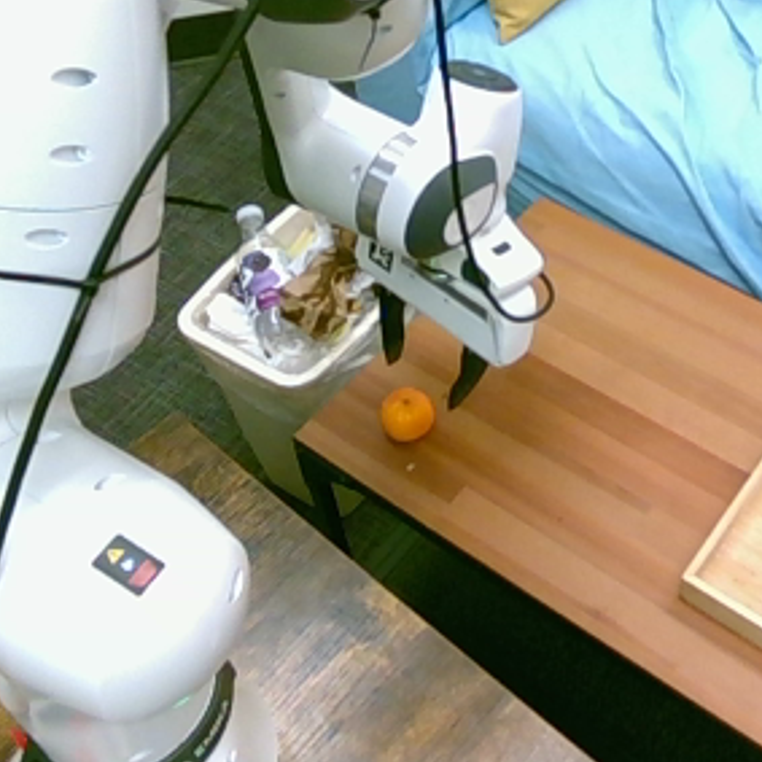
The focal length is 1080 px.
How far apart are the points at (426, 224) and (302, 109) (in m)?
0.13
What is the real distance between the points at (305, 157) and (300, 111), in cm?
5.5
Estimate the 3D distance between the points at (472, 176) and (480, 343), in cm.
20.7
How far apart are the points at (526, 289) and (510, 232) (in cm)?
5.3
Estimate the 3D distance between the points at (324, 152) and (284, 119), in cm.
5.4
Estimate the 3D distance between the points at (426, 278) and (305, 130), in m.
0.23
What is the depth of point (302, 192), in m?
0.86
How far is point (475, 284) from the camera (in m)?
0.95
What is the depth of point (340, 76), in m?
0.65
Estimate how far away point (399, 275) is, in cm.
103.7
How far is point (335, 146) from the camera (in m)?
0.85
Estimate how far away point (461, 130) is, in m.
0.86
